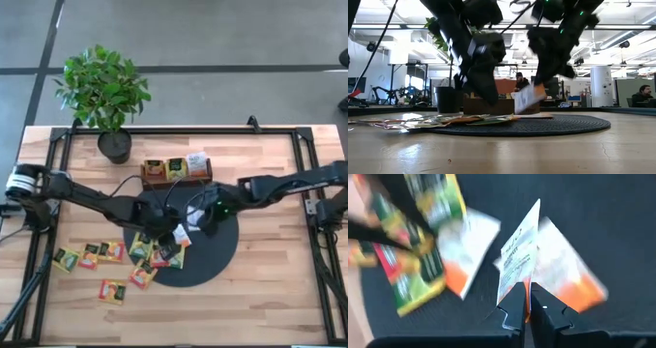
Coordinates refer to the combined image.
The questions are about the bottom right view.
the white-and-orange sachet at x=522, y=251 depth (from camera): 13 cm
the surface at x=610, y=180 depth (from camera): 17 cm
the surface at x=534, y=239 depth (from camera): 12 cm
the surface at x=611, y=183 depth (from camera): 17 cm
